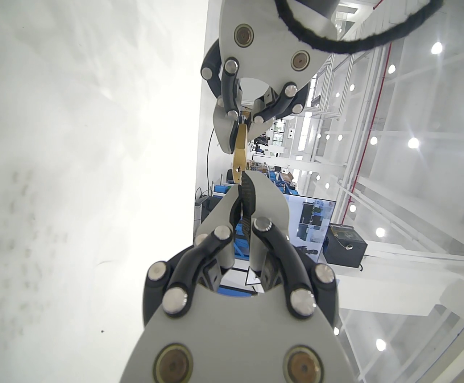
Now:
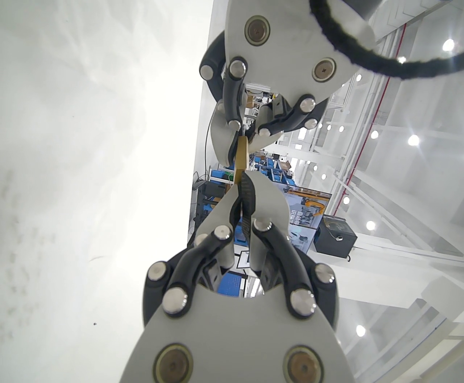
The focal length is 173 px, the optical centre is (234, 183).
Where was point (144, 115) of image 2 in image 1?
[149, 125]
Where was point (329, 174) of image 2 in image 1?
[332, 183]
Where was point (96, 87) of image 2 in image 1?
[105, 99]
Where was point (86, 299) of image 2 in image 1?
[93, 305]
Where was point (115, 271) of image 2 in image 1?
[122, 278]
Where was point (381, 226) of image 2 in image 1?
[391, 232]
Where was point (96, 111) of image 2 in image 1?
[105, 120]
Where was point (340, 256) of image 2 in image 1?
[351, 266]
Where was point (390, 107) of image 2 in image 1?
[386, 113]
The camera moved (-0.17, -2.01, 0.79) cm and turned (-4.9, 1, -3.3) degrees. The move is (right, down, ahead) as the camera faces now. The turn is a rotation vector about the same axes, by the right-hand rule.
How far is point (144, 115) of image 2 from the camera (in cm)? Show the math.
In image 1: (149, 125)
Lens distortion: small
Corrected for the turn = (149, 125) rotated by (4.9, -1, 3.3) degrees = (146, 102)
Shift in y = 102 - 115 = -13 px
Pixels from centre = 102 - 183 = -81 px
Depth = (focal length * move down - pixels from centre * move ahead) / shift = (173 * (-2.01) - (-81) * 0.79) / (-13) = (-347.73 - (-63.99)) / (-13) = -283.74 / (-13) = 21.8 cm
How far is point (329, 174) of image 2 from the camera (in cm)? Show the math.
In image 1: (332, 183)
Lens distortion: small
Corrected for the turn = (332, 183) rotated by (4.9, -1, 3.3) degrees = (329, 174)
Shift in x = 329 - 329 = 0 px, too small to triangulate
Depth: about 631.3 cm
